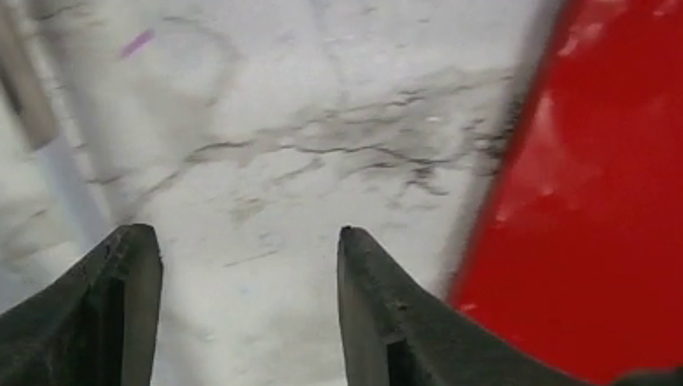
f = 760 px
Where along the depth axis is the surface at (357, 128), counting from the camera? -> About 22.9 cm.
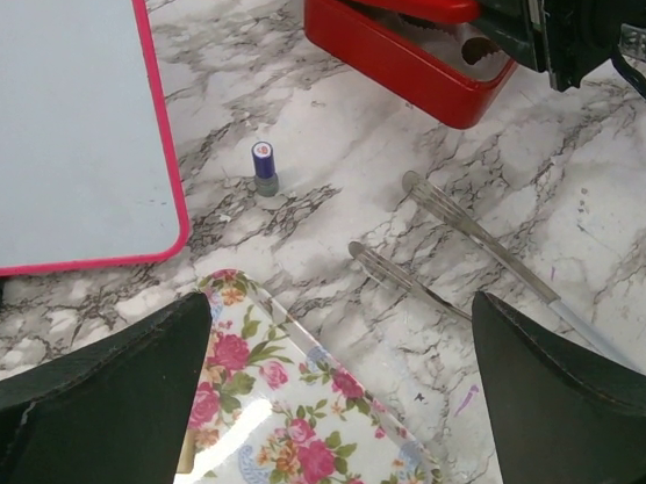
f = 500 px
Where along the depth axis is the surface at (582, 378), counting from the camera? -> About 7.9 cm.
